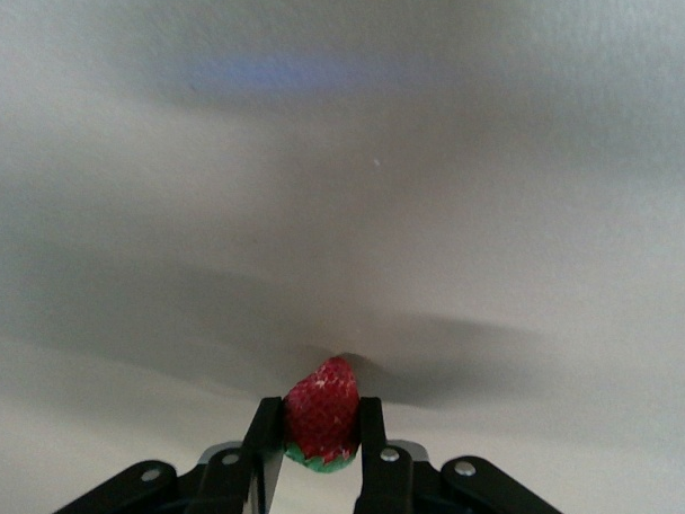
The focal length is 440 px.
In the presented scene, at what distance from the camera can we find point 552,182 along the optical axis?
110 mm

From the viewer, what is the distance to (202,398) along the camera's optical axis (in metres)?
0.182

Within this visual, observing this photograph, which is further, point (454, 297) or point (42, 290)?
point (42, 290)

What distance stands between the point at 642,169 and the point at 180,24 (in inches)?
4.68

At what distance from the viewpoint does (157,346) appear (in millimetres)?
171

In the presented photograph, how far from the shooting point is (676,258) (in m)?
0.113

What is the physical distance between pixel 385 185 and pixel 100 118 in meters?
0.084

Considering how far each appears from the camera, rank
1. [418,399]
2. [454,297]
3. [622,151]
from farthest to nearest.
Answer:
1. [418,399]
2. [454,297]
3. [622,151]

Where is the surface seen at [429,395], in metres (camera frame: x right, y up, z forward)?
(0.031, -0.050, 0.155)

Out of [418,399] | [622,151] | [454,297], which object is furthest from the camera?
[418,399]

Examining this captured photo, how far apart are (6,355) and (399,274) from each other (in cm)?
18.1

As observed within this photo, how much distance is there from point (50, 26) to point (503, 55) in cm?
11.5

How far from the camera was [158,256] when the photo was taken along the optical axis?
148 millimetres

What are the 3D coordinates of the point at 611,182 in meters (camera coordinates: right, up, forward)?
(0.067, 0.019, 0.107)

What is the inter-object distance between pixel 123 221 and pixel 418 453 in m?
0.125

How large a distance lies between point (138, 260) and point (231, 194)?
47mm

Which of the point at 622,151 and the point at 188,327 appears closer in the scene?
the point at 622,151

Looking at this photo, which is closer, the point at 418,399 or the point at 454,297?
the point at 454,297

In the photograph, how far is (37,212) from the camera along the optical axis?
148 millimetres

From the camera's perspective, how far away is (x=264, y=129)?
0.387 ft

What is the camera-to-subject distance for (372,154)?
0.380ft

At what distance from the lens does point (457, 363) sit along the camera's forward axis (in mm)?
146

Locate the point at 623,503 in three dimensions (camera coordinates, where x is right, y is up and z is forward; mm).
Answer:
(109, -96, 165)
